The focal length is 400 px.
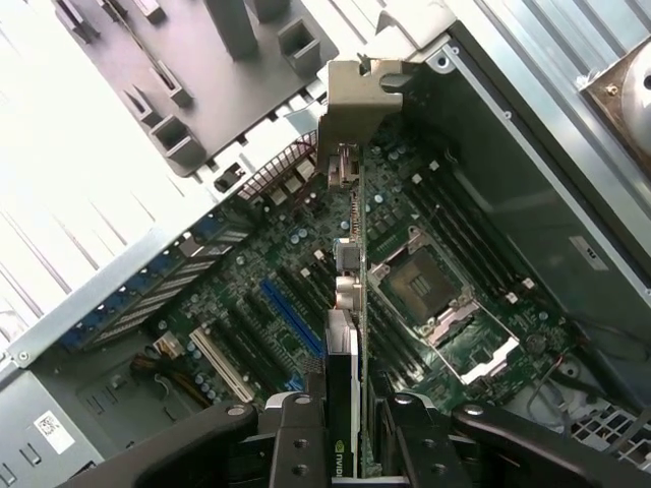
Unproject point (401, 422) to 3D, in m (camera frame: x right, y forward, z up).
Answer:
(0.020, 0.104, -0.045)

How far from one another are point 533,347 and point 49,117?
544 millimetres

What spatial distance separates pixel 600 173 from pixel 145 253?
1.425 feet

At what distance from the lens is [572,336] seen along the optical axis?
387 mm

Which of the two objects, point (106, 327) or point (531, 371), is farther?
point (531, 371)

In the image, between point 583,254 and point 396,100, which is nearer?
point 396,100

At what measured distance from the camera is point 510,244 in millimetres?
382

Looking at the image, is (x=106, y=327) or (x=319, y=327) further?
(x=319, y=327)

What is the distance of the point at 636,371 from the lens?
0.34 metres

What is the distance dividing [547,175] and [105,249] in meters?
0.40

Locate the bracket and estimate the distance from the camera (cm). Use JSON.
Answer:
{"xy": [356, 98], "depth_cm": 13.7}

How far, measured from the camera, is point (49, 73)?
41.4 centimetres

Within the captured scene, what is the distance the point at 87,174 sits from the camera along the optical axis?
0.41 metres

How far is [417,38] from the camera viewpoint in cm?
24.0

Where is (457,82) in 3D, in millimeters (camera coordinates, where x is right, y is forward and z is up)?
(85, 255, 107)

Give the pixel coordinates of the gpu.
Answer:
(344,357)

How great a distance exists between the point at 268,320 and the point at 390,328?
118mm

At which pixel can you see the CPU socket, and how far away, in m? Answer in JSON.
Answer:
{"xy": [428, 289], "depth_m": 0.385}

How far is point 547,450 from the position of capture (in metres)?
0.09

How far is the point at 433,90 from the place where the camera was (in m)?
0.30
